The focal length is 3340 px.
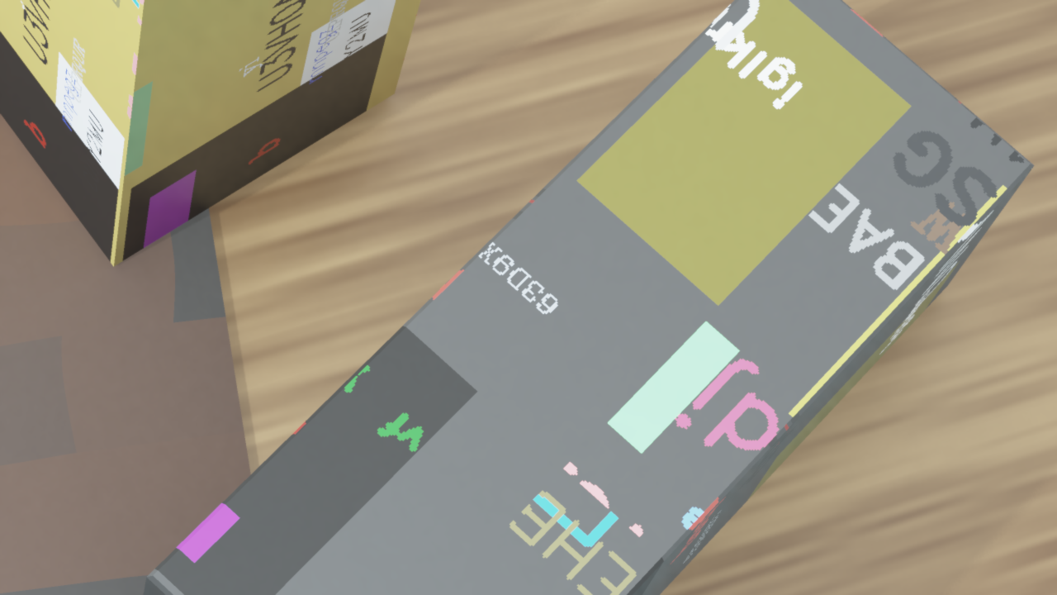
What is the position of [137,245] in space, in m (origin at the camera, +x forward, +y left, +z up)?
(0.702, 0.082, 0.011)

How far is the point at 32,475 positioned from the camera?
2.244 ft

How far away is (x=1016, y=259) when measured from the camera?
74.0 cm

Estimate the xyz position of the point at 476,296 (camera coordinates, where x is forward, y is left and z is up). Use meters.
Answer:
(0.643, 0.010, 0.000)

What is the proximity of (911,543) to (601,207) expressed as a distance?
0.113m

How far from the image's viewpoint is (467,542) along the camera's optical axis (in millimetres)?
623

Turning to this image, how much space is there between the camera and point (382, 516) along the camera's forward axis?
0.623 metres

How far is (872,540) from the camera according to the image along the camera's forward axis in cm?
71.0

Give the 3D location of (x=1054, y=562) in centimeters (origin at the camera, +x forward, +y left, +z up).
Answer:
(71.4, -11.3, -5.7)

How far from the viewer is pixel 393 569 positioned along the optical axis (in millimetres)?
619

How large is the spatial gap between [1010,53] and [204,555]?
0.807 feet

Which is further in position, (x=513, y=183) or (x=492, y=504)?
(x=513, y=183)

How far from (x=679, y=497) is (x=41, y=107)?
0.516ft

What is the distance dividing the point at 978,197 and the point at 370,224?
5.29 inches

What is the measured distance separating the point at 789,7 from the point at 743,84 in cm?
2.1

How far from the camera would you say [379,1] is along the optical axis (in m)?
0.672

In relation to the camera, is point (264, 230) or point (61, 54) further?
point (264, 230)

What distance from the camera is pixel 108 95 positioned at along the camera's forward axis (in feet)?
2.097

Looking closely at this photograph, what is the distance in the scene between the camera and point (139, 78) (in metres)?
0.621

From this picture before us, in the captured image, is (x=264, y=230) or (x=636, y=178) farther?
(x=264, y=230)
